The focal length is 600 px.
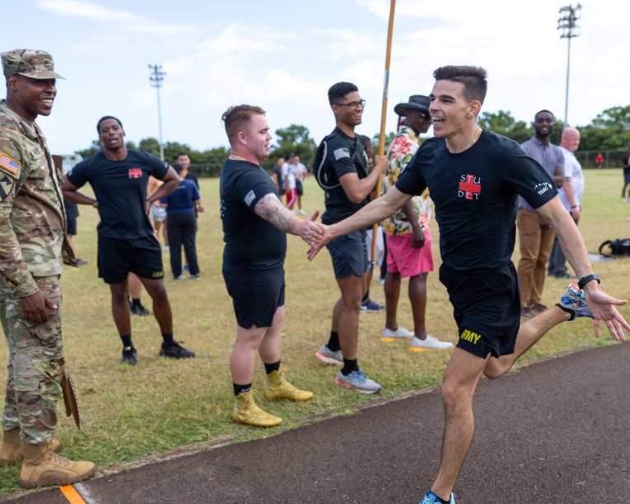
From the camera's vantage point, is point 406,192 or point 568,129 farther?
point 568,129

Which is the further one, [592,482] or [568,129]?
[568,129]

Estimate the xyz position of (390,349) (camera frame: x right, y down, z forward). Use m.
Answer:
(0.75, 0.97, 5.96)

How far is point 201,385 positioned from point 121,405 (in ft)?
2.22

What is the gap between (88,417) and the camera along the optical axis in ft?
14.8

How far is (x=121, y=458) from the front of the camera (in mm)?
3918

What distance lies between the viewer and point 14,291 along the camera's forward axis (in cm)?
335

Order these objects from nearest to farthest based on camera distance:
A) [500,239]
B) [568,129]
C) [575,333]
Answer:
1. [500,239]
2. [575,333]
3. [568,129]

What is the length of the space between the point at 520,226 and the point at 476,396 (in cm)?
300

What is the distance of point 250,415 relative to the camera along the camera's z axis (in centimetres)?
433

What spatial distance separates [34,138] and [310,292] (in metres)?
5.68

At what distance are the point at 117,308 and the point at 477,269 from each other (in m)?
3.70

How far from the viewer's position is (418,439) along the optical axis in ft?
13.4

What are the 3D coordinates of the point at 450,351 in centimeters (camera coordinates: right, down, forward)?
(134, 98, 592)

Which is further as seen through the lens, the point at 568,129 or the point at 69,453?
the point at 568,129

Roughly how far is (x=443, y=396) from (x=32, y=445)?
7.96 feet

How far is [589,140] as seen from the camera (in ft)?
217

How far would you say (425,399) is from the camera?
477 cm

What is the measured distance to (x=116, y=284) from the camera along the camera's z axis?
566 cm

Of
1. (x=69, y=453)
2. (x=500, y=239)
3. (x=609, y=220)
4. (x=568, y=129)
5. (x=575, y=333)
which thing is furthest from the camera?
(x=609, y=220)

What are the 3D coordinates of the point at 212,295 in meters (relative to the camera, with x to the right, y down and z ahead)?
(-1.51, 0.64, 8.90)

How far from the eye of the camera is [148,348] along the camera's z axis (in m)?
6.27

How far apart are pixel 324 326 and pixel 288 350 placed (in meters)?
1.01
